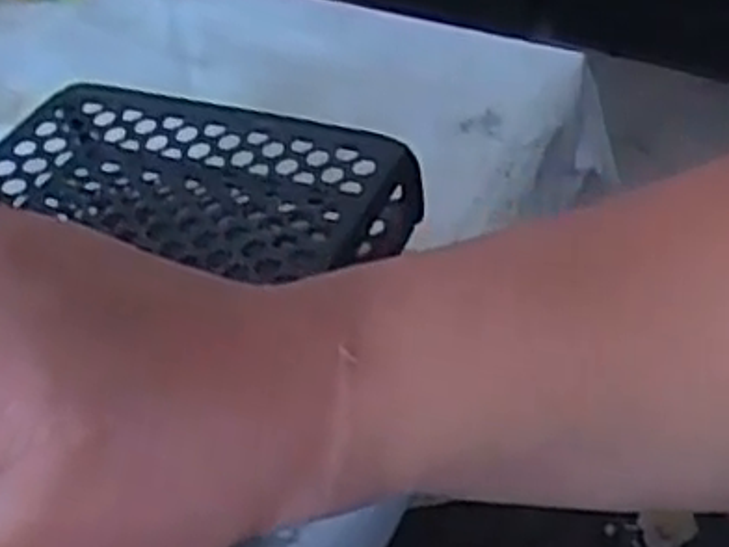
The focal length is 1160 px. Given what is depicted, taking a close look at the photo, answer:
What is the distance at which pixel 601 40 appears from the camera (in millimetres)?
1541

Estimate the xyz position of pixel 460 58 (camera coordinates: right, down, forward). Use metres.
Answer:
(0.046, -0.105, 0.557)

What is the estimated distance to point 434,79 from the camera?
1.803 ft

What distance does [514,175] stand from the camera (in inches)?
19.60

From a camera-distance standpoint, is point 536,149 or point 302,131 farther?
point 536,149

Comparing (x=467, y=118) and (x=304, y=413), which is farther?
(x=467, y=118)

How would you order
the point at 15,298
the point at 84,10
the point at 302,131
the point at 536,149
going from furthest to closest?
1. the point at 84,10
2. the point at 536,149
3. the point at 302,131
4. the point at 15,298

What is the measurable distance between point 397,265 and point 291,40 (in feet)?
1.074

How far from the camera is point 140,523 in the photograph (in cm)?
23.0

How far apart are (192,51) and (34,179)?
7.13 inches

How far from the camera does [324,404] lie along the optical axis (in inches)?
9.65

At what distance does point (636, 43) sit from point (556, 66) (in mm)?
1014

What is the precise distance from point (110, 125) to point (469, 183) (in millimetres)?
152

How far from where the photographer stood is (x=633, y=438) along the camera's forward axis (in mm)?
278

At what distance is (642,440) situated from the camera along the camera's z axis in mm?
279

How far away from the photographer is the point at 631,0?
1.465m

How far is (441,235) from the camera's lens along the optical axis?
0.488 metres

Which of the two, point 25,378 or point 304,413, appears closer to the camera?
point 25,378

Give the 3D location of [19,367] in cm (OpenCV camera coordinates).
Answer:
(-6.1, 1.6, 21.9)

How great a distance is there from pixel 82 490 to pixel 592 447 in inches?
4.65

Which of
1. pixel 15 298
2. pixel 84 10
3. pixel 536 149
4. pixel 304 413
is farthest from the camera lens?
pixel 84 10

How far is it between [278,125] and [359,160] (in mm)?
37

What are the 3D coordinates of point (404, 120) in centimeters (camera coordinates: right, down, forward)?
(1.9, -7.1, 53.6)
